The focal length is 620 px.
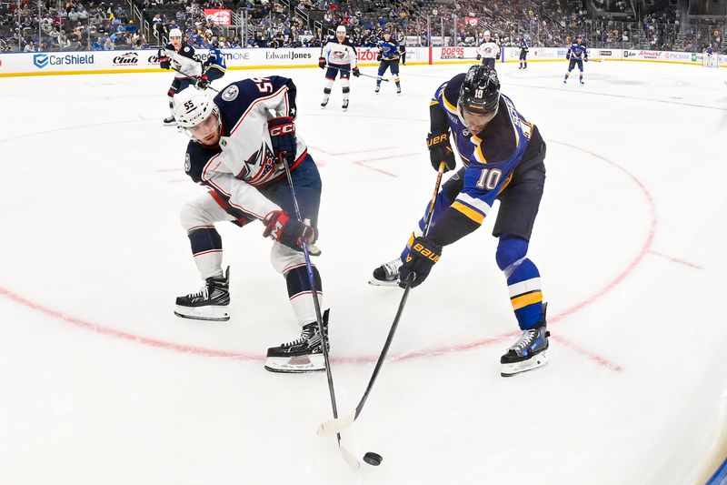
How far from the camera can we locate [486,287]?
123 inches

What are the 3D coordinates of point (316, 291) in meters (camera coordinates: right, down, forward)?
(-0.18, 0.19, 2.38)

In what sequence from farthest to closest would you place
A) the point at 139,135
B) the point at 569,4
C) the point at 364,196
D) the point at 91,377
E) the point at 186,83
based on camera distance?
the point at 569,4 → the point at 186,83 → the point at 139,135 → the point at 364,196 → the point at 91,377

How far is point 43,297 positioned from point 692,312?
9.91 feet

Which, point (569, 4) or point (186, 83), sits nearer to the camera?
point (186, 83)

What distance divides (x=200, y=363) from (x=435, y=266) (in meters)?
1.48

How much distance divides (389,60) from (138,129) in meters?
5.81

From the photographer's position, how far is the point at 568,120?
839cm

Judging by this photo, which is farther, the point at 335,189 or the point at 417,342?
the point at 335,189

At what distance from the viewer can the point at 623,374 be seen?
2.30 metres

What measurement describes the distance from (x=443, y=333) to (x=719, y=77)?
633 inches

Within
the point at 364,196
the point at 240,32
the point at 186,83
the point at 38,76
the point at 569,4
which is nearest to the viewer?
the point at 364,196

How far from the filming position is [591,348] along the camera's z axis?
2490mm

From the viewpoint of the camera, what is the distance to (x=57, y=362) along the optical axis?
236 cm

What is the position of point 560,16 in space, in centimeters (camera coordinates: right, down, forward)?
(918, -1051, 2884)

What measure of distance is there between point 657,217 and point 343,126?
4.53m

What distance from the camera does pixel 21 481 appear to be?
1725 millimetres

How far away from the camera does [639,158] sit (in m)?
6.03

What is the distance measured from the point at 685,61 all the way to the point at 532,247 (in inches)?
830

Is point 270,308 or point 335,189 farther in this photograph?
point 335,189

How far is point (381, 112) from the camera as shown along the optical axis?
30.0 feet

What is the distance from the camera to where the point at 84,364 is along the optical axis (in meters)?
2.35

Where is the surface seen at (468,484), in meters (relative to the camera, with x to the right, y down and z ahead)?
(0.29, 0.68, 1.73)
